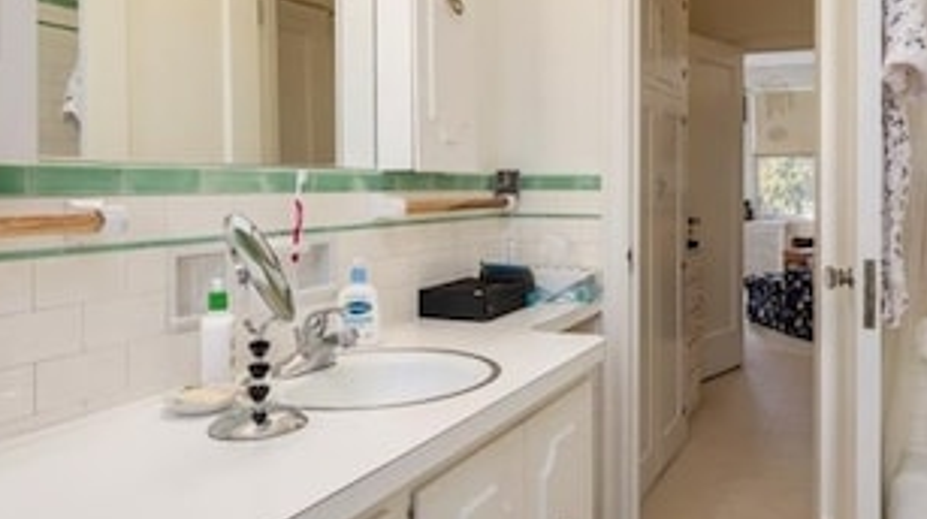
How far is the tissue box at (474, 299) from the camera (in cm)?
187.0
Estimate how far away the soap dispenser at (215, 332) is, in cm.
120.9
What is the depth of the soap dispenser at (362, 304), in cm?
150.8
